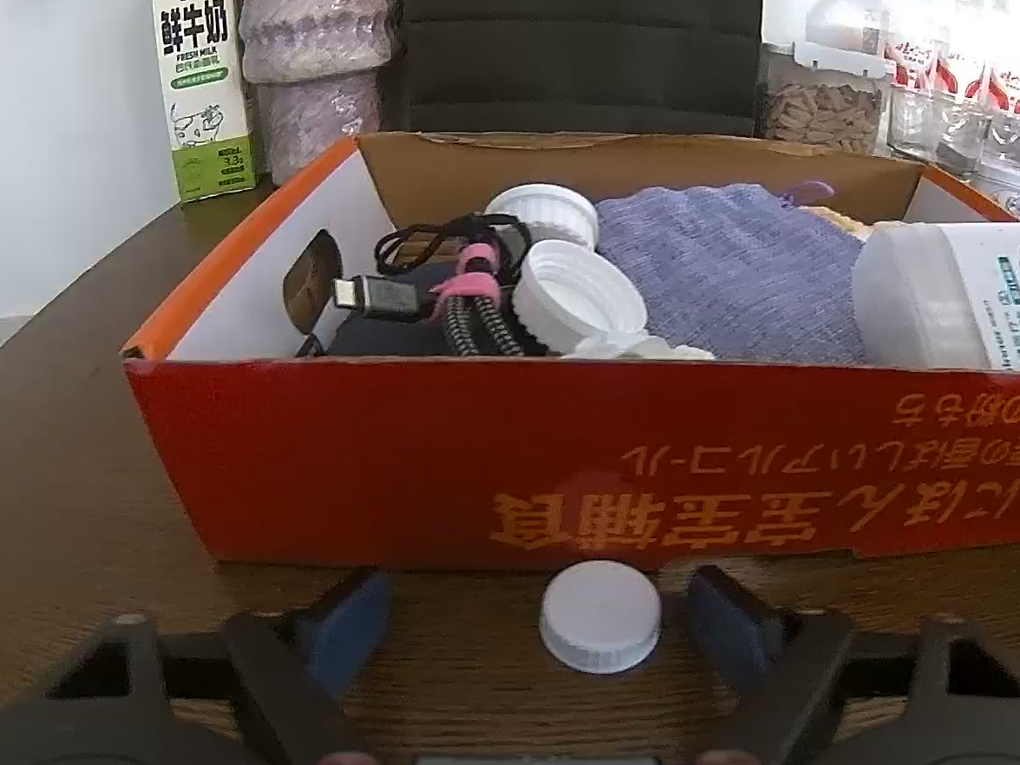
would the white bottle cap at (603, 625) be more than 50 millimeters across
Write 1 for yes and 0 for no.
0
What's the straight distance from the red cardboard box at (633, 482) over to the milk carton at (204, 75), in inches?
20 inches
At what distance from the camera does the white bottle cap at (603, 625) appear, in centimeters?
15 centimeters
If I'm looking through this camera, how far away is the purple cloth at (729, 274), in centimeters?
21 centimeters
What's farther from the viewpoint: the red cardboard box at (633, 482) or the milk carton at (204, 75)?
The milk carton
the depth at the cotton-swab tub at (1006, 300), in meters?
0.14 meters
